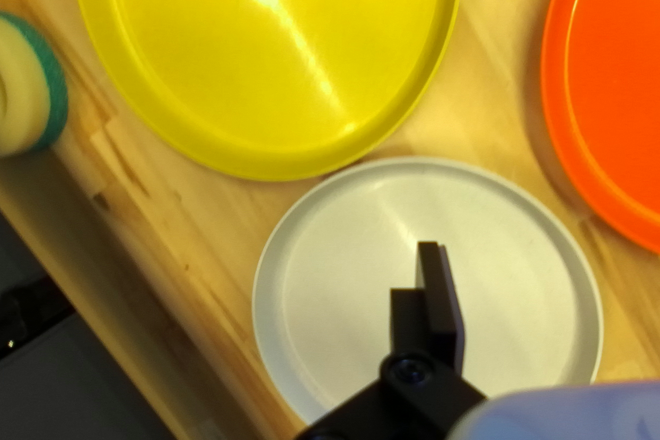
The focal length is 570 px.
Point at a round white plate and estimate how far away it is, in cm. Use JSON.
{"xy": [341, 274], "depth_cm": 42.4}
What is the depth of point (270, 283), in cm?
42.9
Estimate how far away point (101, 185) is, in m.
0.447
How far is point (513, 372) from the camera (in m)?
0.422
